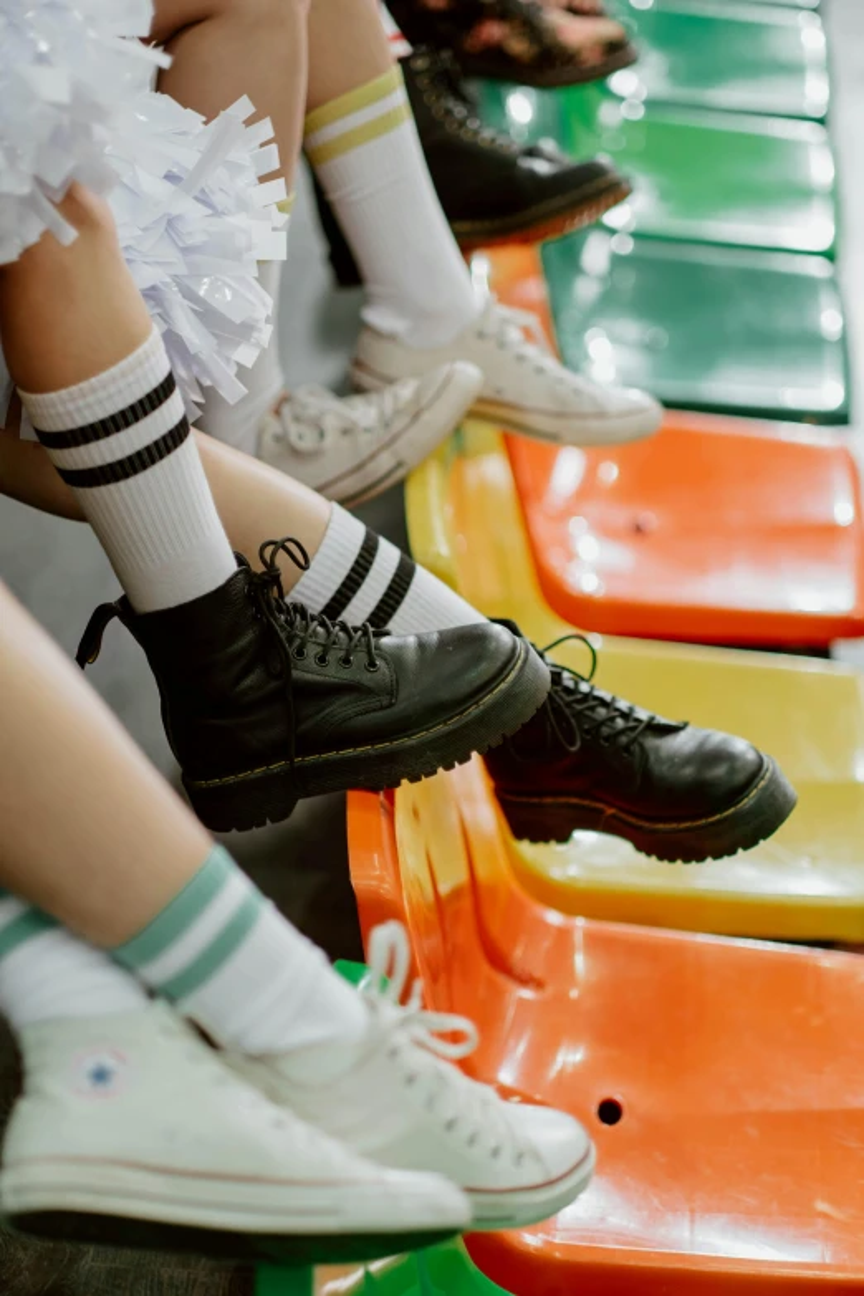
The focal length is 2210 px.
Operator: I'm curious how long the black leather boot with laces @ (316, 694) is. Answer in m. No need to be exact.
Robot: 0.3 m.
Operator: how far away is the white shoelace @ (434, 1048) from the camera in this shot
(1) 1.2 m (2) 0.7 m (3) 0.4 m (4) 2.0 m
Robot: (1) 1.2 m
Operator: So how far away from us is the black leather boot with laces @ (316, 694) in this picture?
(1) 1.3 m (2) 0.9 m
Robot: (1) 1.3 m
